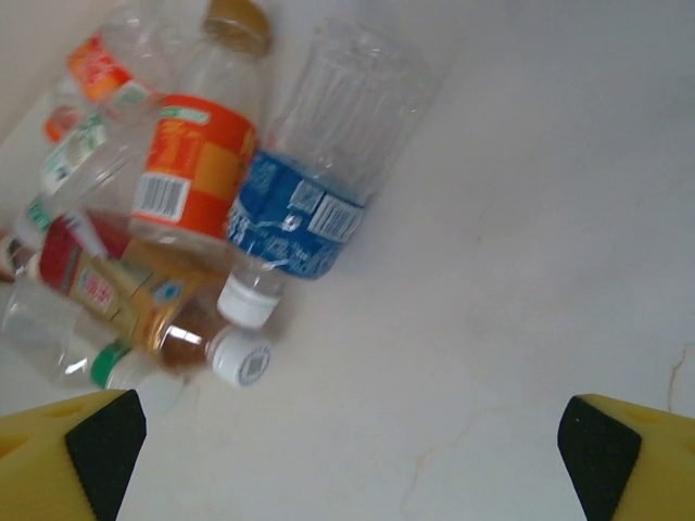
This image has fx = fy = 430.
Q: Is 200 mm forward too far, in the sense that the gripper's fingertips would go past the red-labelled bottle seen at [119, 293]? Yes or no?
A: Yes
Q: quick one: does the blue-labelled bottle seen at [310, 183] move right or left to get to the orange-labelled bottle seen at [201, 152]?
A: left
Q: What lateral direction should the gripper take to approach the red-labelled bottle seen at [119, 293]?
A: left
